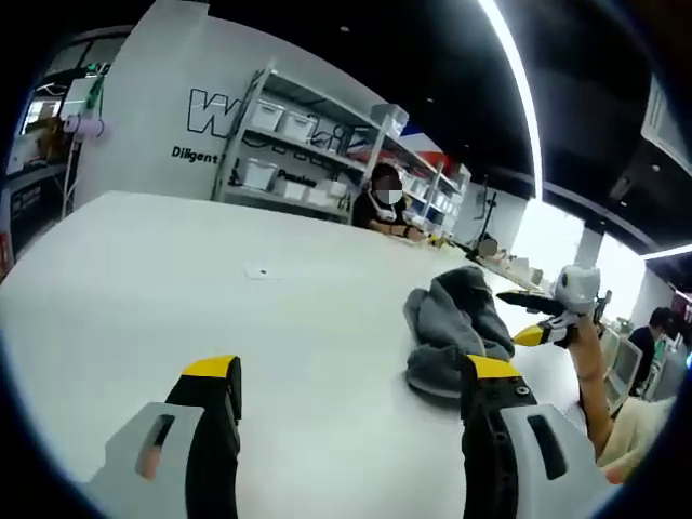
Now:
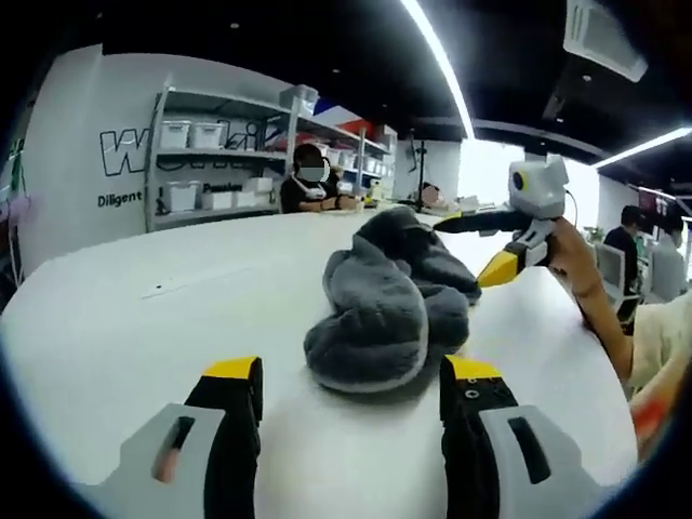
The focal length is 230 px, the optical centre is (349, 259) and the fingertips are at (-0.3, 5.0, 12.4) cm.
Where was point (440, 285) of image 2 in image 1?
[494, 342]
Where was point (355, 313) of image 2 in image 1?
[453, 348]
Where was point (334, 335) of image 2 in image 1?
[436, 359]
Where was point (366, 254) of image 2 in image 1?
[442, 299]
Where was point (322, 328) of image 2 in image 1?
[426, 351]
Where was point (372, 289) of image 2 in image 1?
[455, 333]
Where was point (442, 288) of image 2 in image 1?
[495, 344]
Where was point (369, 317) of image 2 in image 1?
[458, 353]
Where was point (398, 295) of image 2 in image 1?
[470, 342]
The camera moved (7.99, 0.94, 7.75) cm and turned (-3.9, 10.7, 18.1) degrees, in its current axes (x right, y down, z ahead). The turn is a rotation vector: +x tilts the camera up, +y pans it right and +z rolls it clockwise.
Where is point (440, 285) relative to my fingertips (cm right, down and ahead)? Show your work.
Same point in image 1: (494, 342)
Lens distortion: too large to triangulate
Depth by eye ≈ 20.6 cm
Right of the camera ≈ 8.7 cm
Down from the camera ≈ 2.5 cm
From the fingertips = (right, down, depth) - fingertips = (8.7, 2.5, 20.6) - (-0.3, 5.0, 12.4) = (9.0, -2.5, 8.2) cm
Between the fingers? no
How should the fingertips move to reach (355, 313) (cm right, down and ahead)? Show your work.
Same point in image 1: (453, 348)
Lens distortion: too large to triangulate
Depth by eye ≈ 13.9 cm
Right of the camera = (x - centre x) · depth / focal length = (355 - 349) · 13.9 / 230 = 0.4 cm
Down from the camera = (y - centre y) · depth / focal length = (313 - 259) · 13.9 / 230 = 3.3 cm
From the fingertips = (right, down, depth) - fingertips = (0.4, 3.3, 13.9) - (-0.3, 5.0, 12.4) = (0.7, -1.7, 1.5) cm
Between the fingers? maybe
